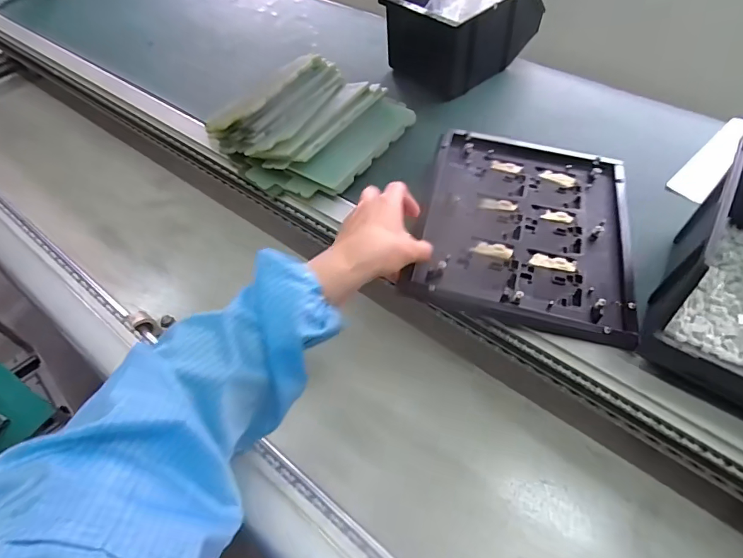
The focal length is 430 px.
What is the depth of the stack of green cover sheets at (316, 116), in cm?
62.4
